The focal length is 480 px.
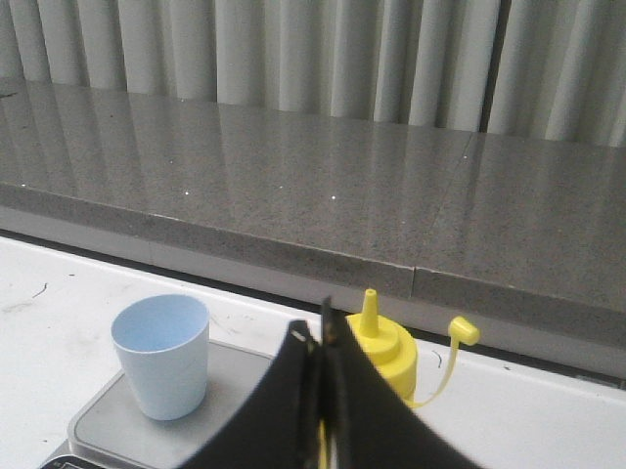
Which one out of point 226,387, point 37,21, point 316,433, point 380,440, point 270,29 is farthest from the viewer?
point 37,21

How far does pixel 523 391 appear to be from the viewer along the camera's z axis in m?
0.488

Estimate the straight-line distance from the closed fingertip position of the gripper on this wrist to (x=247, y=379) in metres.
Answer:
0.347

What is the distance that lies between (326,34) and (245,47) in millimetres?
211

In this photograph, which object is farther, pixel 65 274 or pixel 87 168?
pixel 87 168

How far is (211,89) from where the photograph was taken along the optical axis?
130.0 centimetres

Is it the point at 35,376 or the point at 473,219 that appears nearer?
the point at 35,376

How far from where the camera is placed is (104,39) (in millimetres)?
1331

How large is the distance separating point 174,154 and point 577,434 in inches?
28.02

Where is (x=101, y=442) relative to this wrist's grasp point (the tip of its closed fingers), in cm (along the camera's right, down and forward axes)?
(-16.7, 14.0, 26.6)

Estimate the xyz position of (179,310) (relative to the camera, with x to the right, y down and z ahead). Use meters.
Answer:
(-0.111, 0.074, 0.410)

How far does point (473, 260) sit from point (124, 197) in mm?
468

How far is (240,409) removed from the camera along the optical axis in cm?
7.7

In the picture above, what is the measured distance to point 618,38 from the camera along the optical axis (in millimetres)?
923

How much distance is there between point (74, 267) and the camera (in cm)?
68.8

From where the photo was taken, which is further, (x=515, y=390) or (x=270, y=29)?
(x=270, y=29)

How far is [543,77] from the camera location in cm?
99.8

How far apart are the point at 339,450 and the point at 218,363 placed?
41.1cm

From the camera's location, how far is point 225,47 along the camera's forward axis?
3.913ft

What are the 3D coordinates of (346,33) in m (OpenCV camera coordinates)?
(0.082, -0.422, 1.077)

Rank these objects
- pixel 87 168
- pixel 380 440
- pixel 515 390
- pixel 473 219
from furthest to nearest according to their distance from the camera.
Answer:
1. pixel 87 168
2. pixel 473 219
3. pixel 515 390
4. pixel 380 440

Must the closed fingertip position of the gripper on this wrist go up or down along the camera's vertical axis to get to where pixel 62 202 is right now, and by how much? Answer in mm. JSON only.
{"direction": "up", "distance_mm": 61}

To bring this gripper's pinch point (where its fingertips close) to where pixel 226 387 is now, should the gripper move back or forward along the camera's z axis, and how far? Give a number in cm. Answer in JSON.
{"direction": "forward", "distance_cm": 31.4}

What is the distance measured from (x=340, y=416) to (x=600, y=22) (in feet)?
3.515

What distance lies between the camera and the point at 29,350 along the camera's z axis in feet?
1.745

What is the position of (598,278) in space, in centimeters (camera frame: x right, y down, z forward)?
(30.1, 5.8, 50.8)

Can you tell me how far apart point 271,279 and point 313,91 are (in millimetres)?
718
